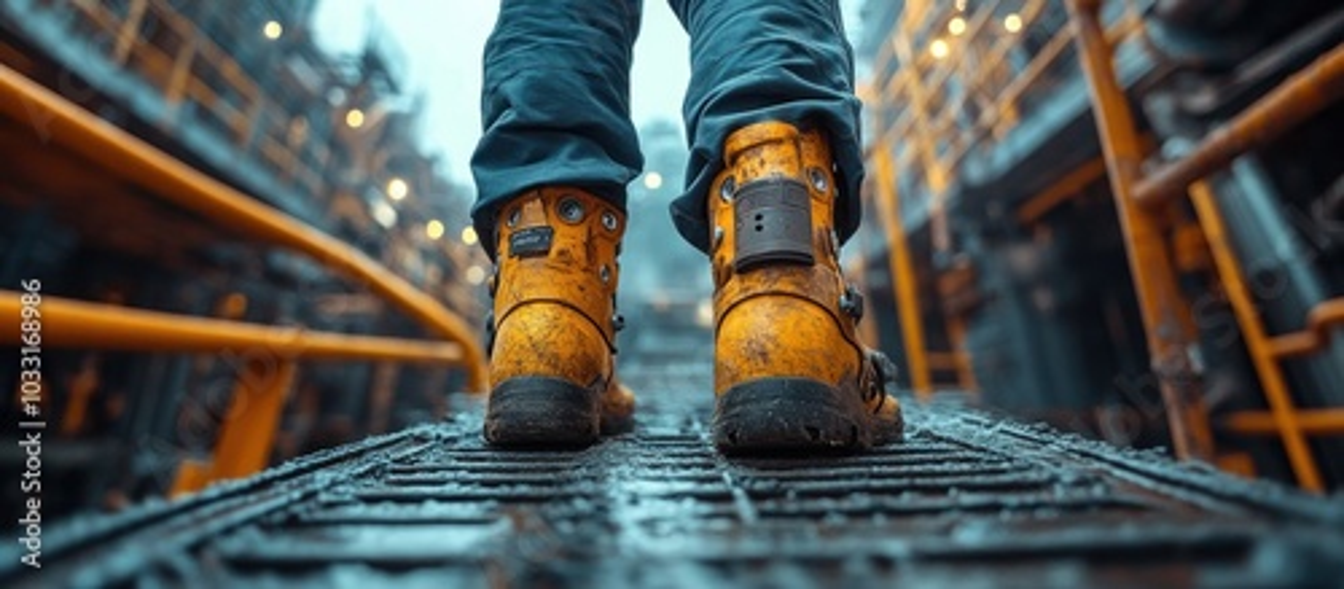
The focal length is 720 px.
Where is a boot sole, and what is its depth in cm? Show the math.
Pixel: (794, 418)
Endpoints: (716, 415), (896, 426)
Size in pixels = √((896 − 716)² + (426 − 415)²) = 180 px
Real size ≈ 10.5 cm
Depth = focal length × real size ÷ size in pixels = 720 × 10.5 ÷ 180 = 42.0 cm
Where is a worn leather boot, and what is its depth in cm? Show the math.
Pixel: (788, 305)
Endpoints: (759, 125), (810, 447)
Size in pixels = √((810 − 759)² + (447 − 125)²) = 326 px
Real size ≈ 20.5 cm
Depth = focal length × real size ÷ size in pixels = 720 × 20.5 ÷ 326 = 45.3 cm
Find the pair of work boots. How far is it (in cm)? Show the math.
Pixel: (753, 313)
Endpoints: (495, 324), (861, 302)
Size in pixels = √((861 − 495)² + (324 − 302)²) = 367 px
Real size ≈ 24.1 cm
Depth = focal length × real size ÷ size in pixels = 720 × 24.1 ÷ 367 = 47.3 cm
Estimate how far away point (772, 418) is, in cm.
41.9
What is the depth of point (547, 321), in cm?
49.7
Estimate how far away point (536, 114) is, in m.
0.553
